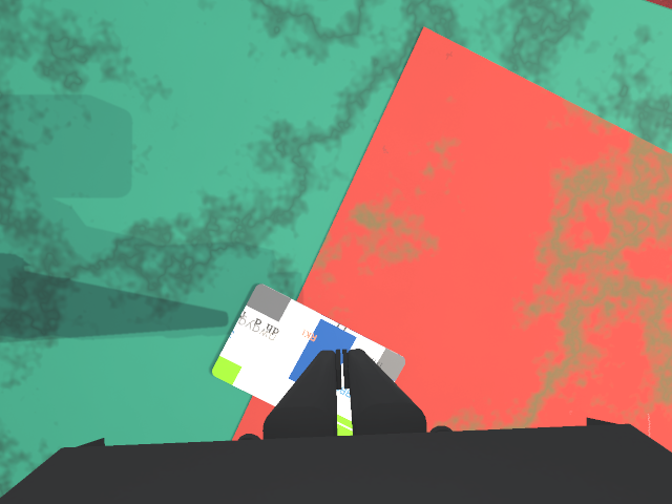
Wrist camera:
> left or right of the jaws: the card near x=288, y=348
Looks like left.
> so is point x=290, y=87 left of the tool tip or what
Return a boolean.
true
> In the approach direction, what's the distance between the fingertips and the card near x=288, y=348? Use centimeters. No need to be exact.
About 4 cm, forward only.
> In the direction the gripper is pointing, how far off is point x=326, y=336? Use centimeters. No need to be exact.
Still 4 cm.
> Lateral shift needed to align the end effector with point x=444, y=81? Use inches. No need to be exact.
Maybe 2 in right.
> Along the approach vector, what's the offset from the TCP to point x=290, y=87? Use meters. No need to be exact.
I'd say 0.04 m.
